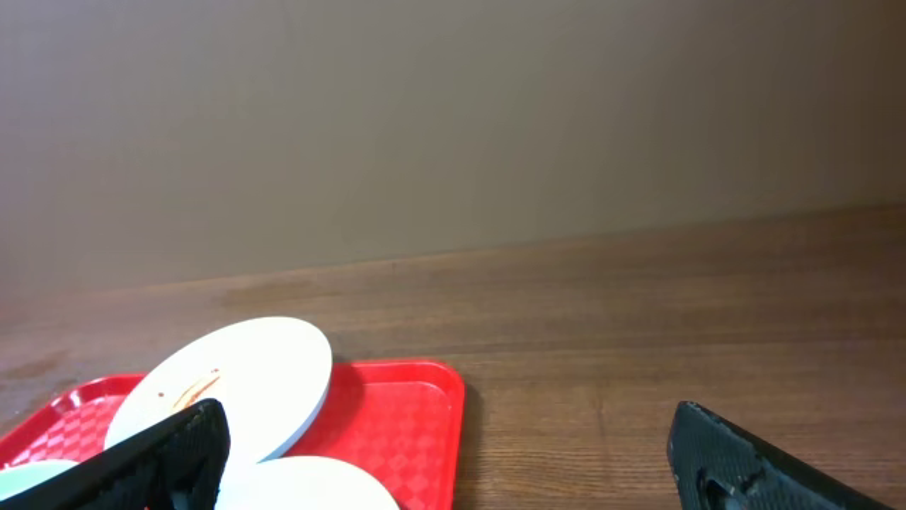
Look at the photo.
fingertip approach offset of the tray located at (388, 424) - 19.6 cm
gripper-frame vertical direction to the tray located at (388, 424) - Down
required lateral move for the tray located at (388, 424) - Left
